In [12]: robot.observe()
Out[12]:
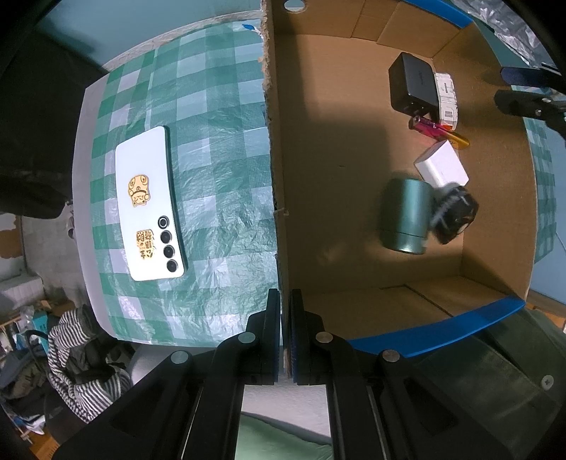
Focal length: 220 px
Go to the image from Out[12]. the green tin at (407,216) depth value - 157 millimetres
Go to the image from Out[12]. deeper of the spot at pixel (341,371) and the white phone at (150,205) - The white phone at (150,205)
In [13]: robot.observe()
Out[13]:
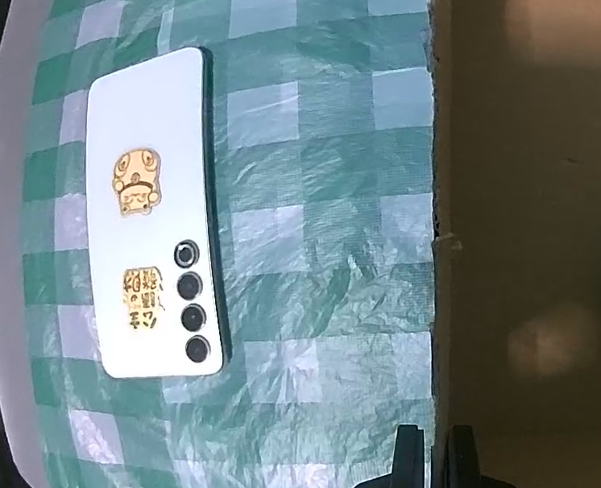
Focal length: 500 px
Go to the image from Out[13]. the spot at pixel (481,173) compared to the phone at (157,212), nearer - The spot at pixel (481,173)
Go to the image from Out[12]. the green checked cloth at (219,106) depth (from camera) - 185 millimetres
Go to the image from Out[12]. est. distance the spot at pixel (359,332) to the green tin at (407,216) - 100 millimetres
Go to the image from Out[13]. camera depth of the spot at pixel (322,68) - 222 millimetres
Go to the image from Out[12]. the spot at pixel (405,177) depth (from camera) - 189 millimetres
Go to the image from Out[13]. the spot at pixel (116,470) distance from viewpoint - 251 millimetres
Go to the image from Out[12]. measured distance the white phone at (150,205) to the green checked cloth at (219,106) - 123 millimetres
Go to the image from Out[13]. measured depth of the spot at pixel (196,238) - 232 millimetres
